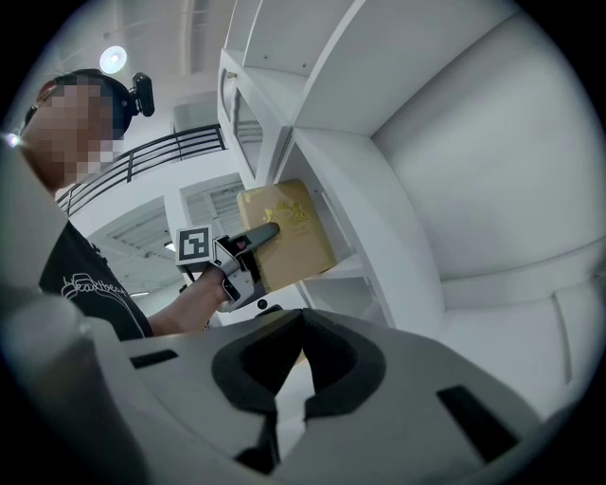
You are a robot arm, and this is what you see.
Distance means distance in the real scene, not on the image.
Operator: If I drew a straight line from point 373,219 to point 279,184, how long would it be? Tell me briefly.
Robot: They're about 22.0 cm apart.
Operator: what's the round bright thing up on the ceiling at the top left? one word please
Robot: light
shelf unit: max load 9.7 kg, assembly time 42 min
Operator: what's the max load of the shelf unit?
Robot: 9.7 kg
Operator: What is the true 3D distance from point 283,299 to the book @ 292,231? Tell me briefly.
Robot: About 58.4 cm, straight-line.
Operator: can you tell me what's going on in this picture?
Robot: a person in a dark t-shirt with a head-mounted device is using a hand-held gripper to hold a tan item with gold decoration next to white shelving, seen past another gripper's jaws.
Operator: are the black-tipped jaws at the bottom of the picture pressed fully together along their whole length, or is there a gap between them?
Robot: there's a gap
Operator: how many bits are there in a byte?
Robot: eight
